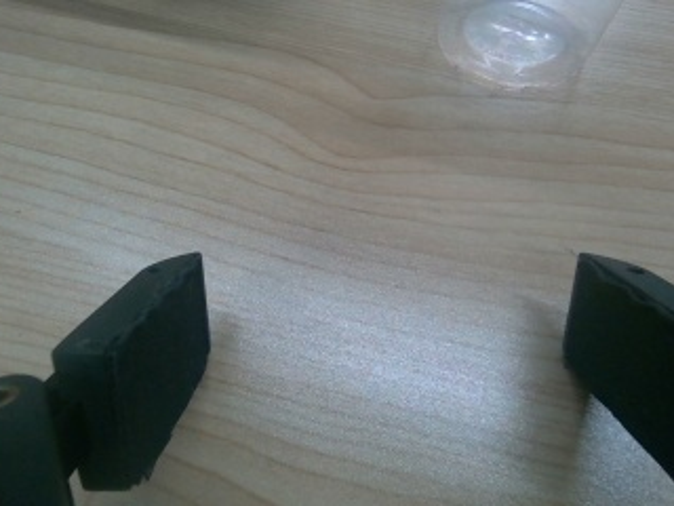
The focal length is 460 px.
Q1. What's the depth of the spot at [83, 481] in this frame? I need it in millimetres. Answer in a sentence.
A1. The distance from the camera to the spot at [83, 481] is 64 mm.

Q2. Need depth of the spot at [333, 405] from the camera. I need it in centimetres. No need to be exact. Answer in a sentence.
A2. From the lens, the spot at [333, 405] is about 10 cm away.

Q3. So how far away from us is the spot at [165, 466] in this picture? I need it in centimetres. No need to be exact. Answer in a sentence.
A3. From the lens, the spot at [165, 466] is about 9 cm away.

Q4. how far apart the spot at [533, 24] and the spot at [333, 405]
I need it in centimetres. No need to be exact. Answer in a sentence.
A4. The distance from the spot at [533, 24] to the spot at [333, 405] is 14 cm.

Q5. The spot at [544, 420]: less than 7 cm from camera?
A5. no

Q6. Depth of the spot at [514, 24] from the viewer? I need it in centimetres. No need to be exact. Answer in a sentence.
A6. Measured from the camera, the spot at [514, 24] is 15 cm away.

